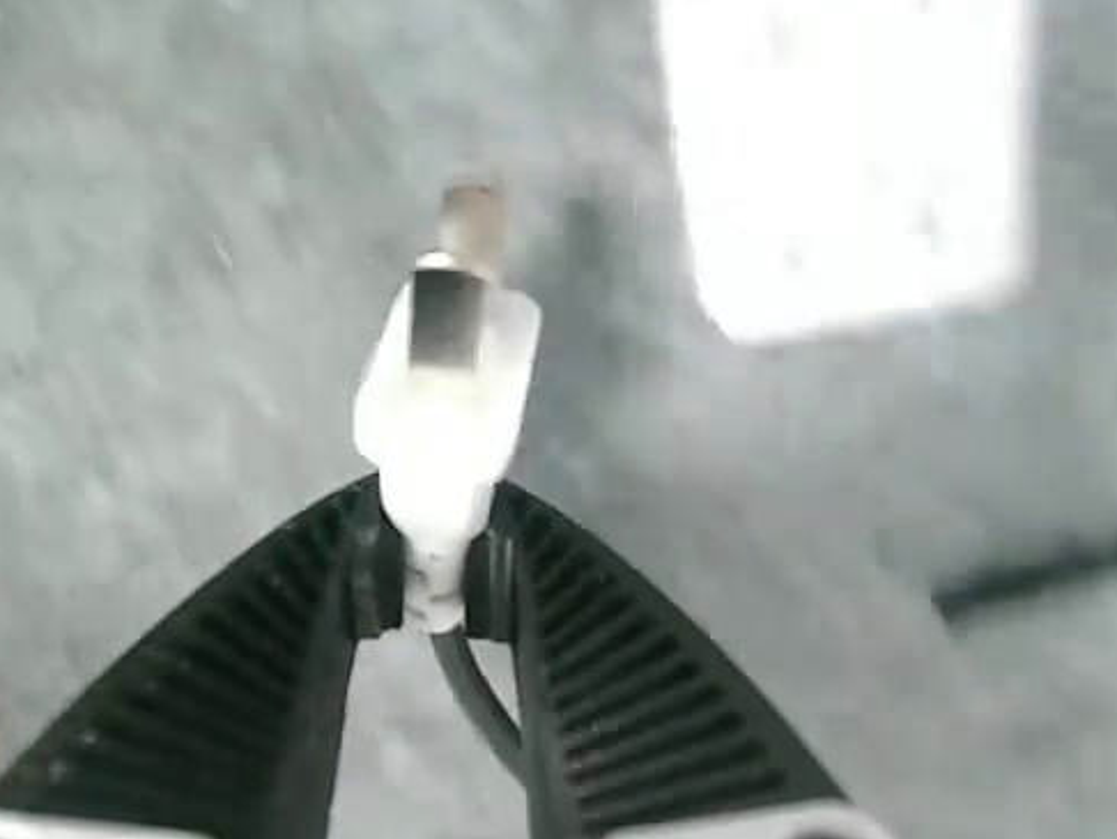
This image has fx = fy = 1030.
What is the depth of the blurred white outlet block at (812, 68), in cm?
10.9
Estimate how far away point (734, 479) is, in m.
0.14
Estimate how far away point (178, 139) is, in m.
0.12
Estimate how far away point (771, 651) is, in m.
0.15
